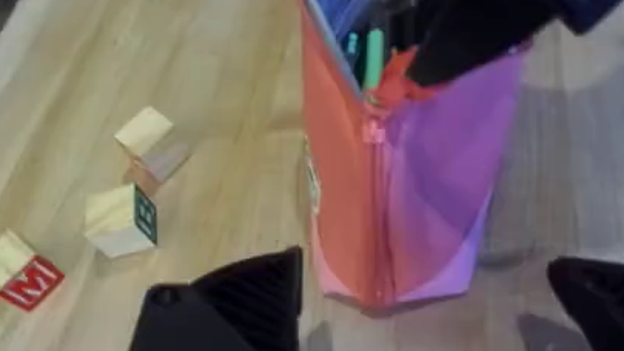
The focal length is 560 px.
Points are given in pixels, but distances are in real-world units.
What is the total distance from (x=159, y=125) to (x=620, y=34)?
0.289 metres

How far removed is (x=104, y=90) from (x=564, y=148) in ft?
1.054

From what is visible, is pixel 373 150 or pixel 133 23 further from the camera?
pixel 133 23

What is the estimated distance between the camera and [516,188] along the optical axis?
1.008ft

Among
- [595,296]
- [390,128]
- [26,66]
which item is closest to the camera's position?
[595,296]

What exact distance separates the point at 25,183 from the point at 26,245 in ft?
0.279

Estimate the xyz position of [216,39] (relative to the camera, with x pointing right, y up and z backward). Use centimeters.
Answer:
(-7.2, 10.2, -43.2)

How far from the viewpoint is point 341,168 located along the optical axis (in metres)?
0.246

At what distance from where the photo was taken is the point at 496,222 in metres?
0.298

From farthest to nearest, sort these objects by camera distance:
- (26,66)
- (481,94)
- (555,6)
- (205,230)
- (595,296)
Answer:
(26,66)
(205,230)
(481,94)
(595,296)
(555,6)

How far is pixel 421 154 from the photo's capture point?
23.8cm

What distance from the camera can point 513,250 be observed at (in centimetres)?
28.7

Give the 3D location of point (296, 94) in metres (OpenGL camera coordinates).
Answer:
(-0.010, 0.054, -0.382)

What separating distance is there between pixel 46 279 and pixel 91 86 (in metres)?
0.167

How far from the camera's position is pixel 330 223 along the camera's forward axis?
0.264 metres

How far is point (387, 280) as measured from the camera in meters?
0.252

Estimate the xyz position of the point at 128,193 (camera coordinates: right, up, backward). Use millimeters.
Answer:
(-105, -10, -321)

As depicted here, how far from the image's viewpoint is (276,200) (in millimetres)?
335

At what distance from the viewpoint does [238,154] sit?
362 millimetres

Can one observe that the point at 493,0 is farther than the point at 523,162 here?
No

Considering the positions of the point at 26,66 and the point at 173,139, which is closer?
the point at 173,139

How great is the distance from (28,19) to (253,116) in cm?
26.2

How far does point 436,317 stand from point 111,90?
0.959ft
